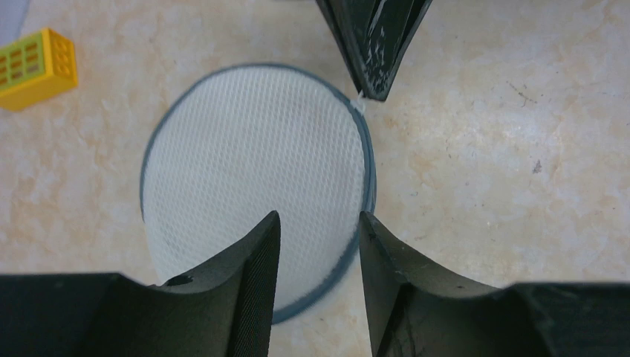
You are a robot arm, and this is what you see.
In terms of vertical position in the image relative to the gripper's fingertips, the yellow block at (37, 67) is further up.
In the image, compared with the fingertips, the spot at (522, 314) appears lower.
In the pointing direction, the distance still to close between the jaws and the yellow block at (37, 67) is 24.9 cm.
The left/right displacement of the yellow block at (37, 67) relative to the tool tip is 32.4 cm to the left.
